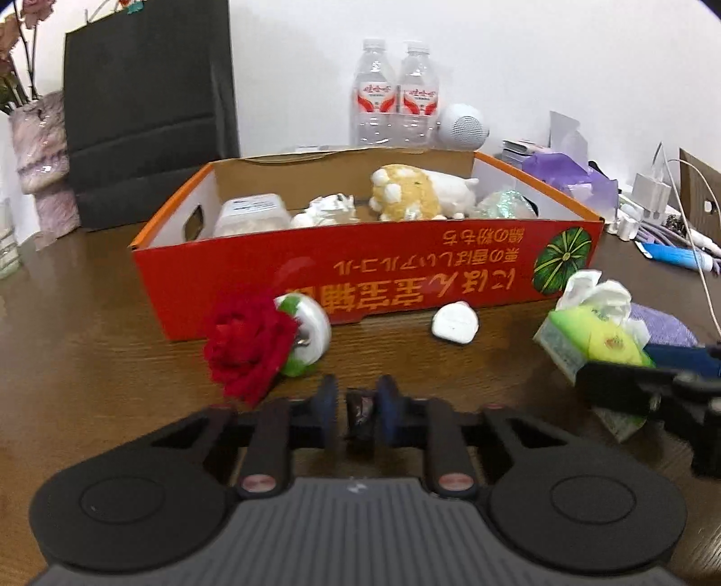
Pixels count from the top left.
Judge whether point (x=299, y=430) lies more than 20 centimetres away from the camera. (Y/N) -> N
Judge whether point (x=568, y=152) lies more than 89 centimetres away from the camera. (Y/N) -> N
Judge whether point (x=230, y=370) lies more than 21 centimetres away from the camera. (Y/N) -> N
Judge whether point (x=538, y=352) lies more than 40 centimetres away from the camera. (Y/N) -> N
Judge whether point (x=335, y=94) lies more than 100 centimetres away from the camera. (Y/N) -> N
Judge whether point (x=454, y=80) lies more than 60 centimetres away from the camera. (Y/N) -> N
